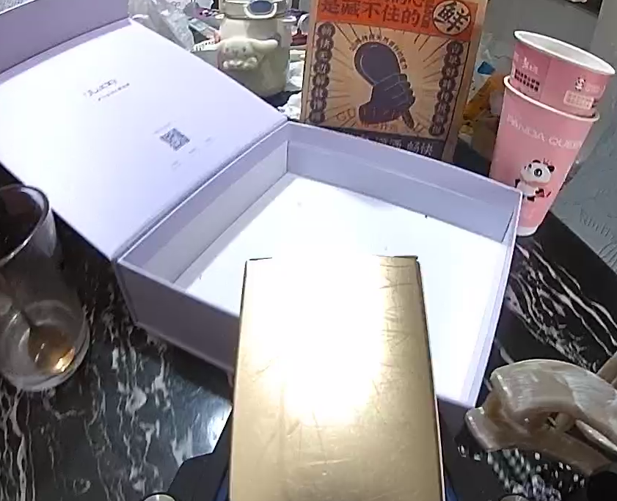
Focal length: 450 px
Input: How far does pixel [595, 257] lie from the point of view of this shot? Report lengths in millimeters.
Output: ~375 millimeters
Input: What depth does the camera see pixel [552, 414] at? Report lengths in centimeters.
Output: ~11.7 centimeters
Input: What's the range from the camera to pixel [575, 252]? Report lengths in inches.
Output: ~14.9 inches
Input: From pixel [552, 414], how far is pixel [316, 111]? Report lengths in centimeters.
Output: ~34.7 centimeters
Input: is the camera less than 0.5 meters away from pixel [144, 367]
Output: yes
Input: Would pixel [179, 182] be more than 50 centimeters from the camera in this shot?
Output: no
